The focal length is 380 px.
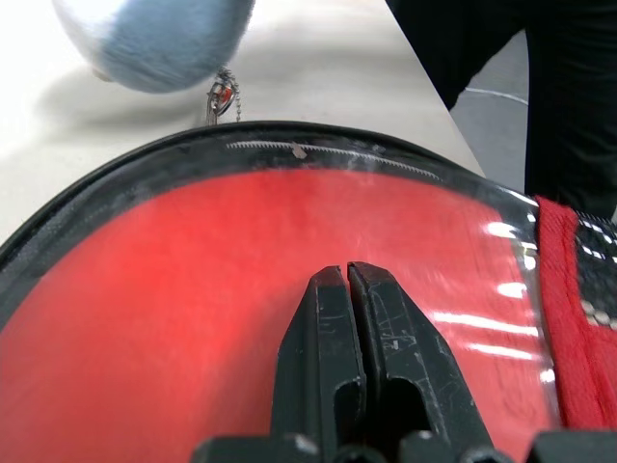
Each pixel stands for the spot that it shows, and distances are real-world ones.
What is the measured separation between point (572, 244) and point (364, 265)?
0.084 metres

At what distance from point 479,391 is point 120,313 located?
0.320 ft

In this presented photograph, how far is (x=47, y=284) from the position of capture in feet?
0.336

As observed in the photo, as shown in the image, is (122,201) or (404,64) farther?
(404,64)

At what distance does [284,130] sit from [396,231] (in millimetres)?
57

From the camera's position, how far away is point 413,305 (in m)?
0.074

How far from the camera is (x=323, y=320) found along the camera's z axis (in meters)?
0.070

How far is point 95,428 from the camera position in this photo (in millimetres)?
85

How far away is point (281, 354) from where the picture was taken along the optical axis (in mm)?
67

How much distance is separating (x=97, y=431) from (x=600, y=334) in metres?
0.135

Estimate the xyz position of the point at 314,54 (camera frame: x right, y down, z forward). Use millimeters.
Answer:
(4, -109, 230)

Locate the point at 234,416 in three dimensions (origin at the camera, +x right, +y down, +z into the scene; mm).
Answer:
(-17, 42, 87)

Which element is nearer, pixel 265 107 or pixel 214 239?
pixel 214 239

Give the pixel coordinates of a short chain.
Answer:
(223, 96)

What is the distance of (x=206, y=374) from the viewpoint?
0.093 m

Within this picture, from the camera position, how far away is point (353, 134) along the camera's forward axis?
14.6 cm

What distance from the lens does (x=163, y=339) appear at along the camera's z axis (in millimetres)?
98

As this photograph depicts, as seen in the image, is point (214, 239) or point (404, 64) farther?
point (404, 64)
